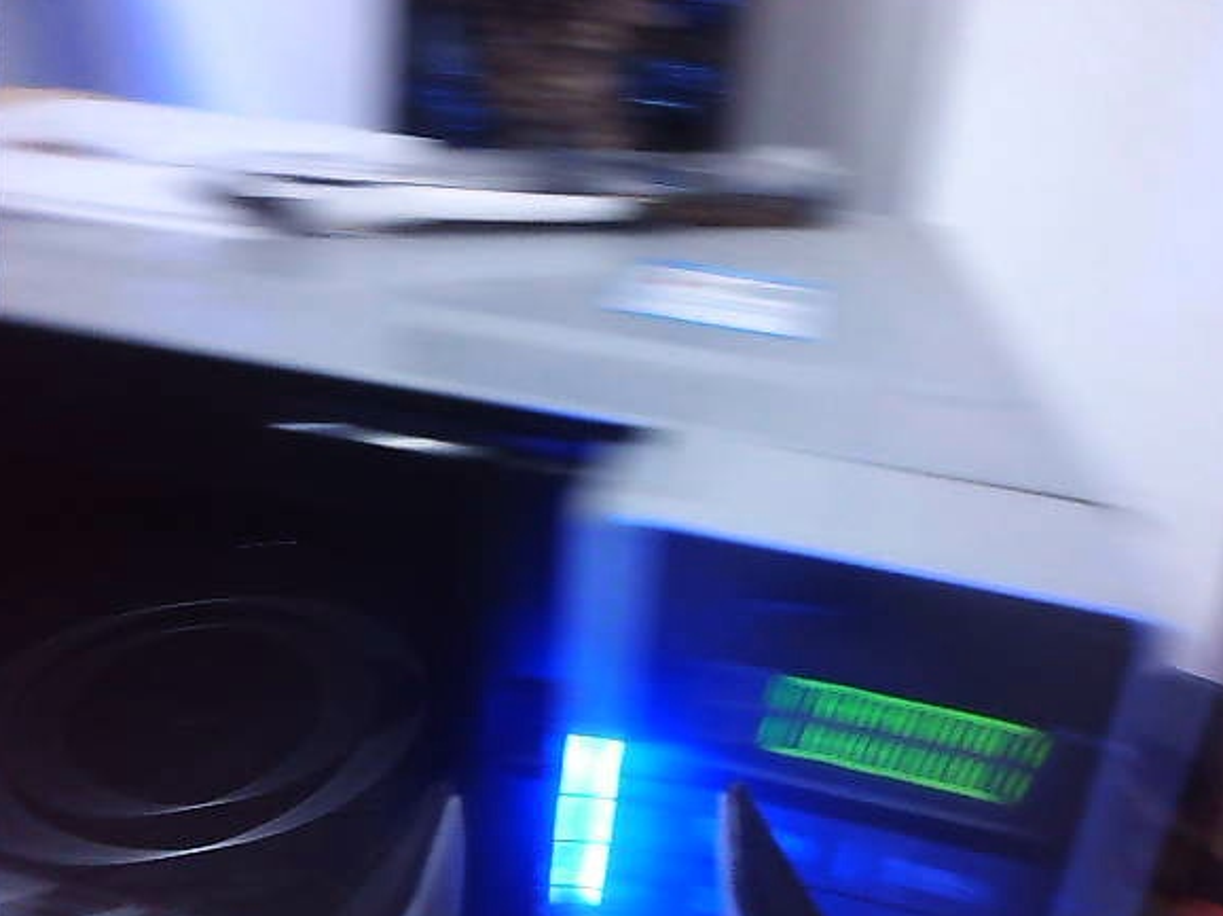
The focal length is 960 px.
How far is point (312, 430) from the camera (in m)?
0.175
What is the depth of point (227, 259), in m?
0.223
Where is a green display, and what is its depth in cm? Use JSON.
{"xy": [972, 756], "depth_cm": 13.9}
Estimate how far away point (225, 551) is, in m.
0.488
